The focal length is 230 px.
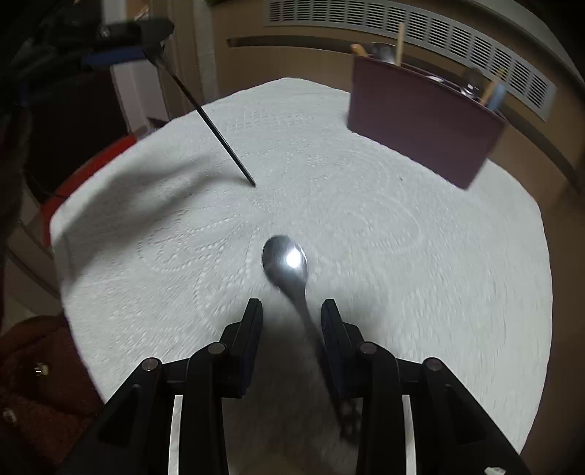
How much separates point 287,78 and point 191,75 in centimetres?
28.9

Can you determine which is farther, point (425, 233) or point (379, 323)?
point (425, 233)

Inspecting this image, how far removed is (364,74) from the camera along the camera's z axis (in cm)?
18.6

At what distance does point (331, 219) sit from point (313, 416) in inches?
5.26

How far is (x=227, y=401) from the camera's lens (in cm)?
9.7

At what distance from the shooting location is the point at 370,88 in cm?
19.6

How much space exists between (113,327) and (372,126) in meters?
0.324

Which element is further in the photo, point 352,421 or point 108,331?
point 108,331

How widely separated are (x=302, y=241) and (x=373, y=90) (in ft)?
0.648

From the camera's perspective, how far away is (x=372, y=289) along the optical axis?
13.6cm

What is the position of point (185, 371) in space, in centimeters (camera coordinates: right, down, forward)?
(-4.0, 4.7, 6.9)

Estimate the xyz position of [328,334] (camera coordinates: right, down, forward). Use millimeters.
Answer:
(18, 41, 100)

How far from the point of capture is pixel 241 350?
0.079m

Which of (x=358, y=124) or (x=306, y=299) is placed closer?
(x=306, y=299)

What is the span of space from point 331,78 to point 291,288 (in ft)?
1.443

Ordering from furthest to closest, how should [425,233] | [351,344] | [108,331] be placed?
[425,233], [108,331], [351,344]

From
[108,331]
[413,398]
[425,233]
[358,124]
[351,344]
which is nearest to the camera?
[413,398]

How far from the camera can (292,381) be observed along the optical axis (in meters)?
0.105

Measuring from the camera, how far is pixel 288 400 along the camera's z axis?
9.9 cm

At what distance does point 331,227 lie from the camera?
0.536ft

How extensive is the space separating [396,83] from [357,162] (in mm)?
105

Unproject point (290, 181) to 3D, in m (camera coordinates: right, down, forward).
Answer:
(-0.001, -0.059, 0.192)

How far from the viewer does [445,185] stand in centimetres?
20.2
